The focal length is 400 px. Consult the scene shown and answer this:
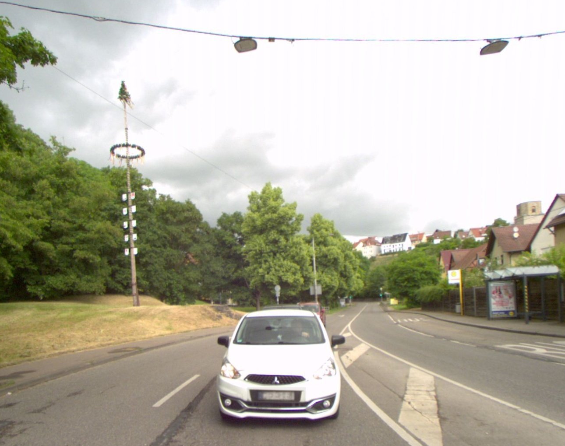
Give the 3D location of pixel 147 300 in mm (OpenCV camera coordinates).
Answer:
(-14920, 8300, 41723)

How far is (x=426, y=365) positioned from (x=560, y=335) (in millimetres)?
7591

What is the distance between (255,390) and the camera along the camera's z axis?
455 centimetres

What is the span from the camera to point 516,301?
23205 mm

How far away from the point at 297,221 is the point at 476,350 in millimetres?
33800

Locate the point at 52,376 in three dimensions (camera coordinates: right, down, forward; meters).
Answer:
(-5.50, 3.56, 8.49)

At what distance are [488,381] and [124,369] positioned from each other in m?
8.78

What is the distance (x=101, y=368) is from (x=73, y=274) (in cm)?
3022

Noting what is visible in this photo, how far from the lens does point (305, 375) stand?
468cm

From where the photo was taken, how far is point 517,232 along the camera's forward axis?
170 feet

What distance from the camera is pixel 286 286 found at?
154 feet

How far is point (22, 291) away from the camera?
42.4 metres

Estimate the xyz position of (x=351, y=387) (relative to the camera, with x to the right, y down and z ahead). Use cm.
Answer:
(134, 321, 754)

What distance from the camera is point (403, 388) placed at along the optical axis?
7.52 meters

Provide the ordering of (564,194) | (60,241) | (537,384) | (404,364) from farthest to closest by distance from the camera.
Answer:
(564,194), (60,241), (404,364), (537,384)

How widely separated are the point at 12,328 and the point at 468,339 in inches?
767

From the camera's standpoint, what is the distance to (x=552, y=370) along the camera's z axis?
9.36m

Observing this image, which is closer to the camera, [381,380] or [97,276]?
[381,380]

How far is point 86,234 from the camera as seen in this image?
37090 mm

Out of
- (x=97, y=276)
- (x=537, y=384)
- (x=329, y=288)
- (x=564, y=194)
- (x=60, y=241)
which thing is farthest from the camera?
(x=329, y=288)

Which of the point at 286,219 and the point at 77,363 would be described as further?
the point at 286,219

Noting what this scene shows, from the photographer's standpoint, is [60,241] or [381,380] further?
[60,241]

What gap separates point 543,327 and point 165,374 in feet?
54.5
